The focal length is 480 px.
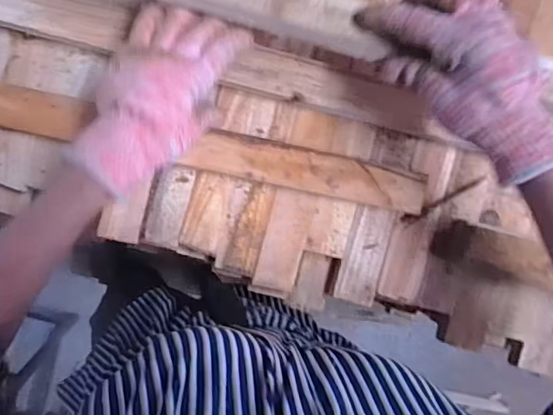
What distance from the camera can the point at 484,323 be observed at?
558 mm

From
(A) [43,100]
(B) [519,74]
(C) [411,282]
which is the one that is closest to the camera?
(B) [519,74]

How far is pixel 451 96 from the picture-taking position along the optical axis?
39.0 centimetres

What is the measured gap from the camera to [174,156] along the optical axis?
1.260 feet

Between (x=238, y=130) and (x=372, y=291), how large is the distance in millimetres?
216

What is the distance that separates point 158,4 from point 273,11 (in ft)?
0.33

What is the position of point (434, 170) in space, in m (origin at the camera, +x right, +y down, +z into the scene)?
(0.155, -0.038, 0.534)

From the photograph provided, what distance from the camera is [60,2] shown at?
1.455 feet

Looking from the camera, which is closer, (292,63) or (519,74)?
(519,74)

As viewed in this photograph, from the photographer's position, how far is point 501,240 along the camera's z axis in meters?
0.50

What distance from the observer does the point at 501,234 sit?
0.50 metres

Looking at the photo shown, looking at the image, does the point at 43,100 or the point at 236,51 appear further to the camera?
the point at 43,100

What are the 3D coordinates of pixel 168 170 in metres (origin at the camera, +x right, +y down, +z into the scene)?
(-0.112, -0.038, 0.483)

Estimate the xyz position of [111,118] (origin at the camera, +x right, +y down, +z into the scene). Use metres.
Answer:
(-0.132, -0.071, 0.367)

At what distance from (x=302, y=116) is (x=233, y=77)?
82 millimetres

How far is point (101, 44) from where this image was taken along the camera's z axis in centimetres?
44.8

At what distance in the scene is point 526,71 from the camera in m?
0.38

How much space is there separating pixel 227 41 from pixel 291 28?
53 millimetres

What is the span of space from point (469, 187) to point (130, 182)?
0.35 metres

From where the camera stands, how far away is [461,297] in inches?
21.48

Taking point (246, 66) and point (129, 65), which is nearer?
point (129, 65)

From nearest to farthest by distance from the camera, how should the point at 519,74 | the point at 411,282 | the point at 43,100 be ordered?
the point at 519,74
the point at 43,100
the point at 411,282

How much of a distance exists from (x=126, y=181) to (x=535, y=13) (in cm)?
45.4
